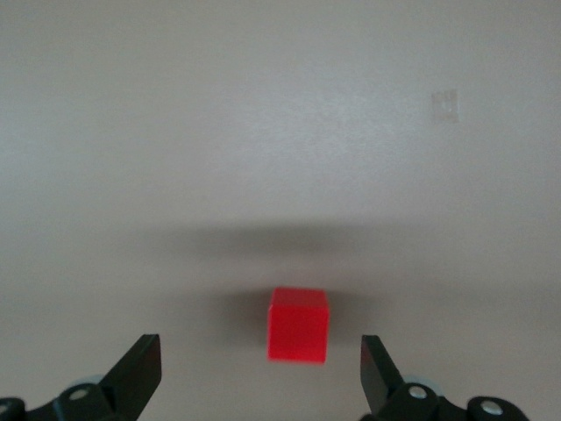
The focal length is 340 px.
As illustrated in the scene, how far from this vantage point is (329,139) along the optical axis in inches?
12.43

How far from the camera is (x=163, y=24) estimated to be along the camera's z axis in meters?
0.31

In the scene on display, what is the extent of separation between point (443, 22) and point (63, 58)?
1.161 ft

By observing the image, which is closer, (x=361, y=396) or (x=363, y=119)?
(x=363, y=119)

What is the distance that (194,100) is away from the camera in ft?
1.04

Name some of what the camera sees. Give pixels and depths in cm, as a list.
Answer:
- red cube (297, 324): 27.5 cm

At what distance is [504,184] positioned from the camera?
0.31m

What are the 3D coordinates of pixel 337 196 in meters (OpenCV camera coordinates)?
(0.051, -0.016, 0.320)

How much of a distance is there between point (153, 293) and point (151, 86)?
0.20 metres

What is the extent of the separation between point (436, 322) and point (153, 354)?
27.6cm

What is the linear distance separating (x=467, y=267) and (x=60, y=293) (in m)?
0.40

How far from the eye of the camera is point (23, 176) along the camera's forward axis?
332 mm

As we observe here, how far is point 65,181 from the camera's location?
13.02 inches

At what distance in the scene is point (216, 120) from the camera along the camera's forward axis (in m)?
0.32

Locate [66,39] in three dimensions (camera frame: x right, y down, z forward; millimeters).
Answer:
(-206, -166, 319)

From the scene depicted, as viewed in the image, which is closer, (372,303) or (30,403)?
(372,303)

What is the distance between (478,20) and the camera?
0.30m

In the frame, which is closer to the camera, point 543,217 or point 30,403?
point 543,217
